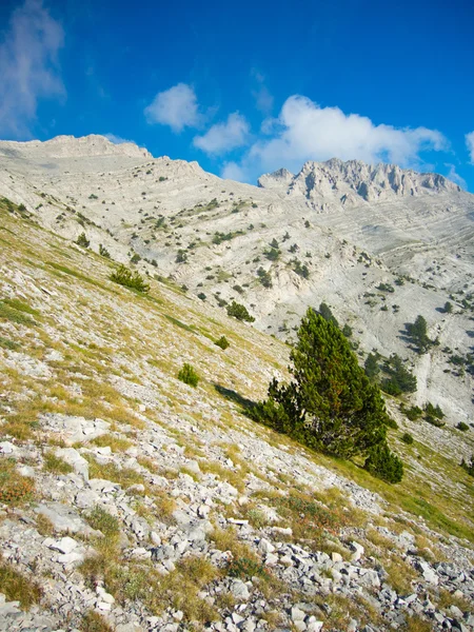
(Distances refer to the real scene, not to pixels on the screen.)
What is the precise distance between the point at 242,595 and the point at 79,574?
2.59 metres

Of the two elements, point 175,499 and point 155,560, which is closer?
point 155,560

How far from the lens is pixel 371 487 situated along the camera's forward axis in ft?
48.7

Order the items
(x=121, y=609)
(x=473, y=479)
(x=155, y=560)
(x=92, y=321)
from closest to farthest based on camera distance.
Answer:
(x=121, y=609), (x=155, y=560), (x=92, y=321), (x=473, y=479)

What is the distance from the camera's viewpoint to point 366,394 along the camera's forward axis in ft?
53.8

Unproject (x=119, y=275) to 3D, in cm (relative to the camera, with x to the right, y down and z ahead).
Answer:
(-1382, -477, 3859)

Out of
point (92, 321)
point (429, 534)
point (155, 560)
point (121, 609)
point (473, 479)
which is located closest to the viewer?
point (121, 609)

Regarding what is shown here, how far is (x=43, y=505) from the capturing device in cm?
569

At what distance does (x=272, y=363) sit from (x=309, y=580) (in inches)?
1160

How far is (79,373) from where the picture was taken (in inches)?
487

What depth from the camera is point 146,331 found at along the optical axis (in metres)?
24.1

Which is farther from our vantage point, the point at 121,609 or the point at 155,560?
the point at 155,560

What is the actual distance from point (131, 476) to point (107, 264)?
4608 cm

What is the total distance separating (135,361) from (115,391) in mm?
4865

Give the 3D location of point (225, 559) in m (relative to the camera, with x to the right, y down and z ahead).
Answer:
(-0.21, 4.58, 6.16)

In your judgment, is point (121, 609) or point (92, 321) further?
point (92, 321)

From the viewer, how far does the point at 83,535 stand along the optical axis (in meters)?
5.40

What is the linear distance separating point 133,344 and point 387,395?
169 ft

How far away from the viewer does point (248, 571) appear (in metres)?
5.94

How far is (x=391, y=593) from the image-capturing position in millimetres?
6559

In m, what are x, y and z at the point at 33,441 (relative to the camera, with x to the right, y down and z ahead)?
(-4.56, 2.82, 7.34)

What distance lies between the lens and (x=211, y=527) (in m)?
6.98

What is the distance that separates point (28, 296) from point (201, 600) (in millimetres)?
18050
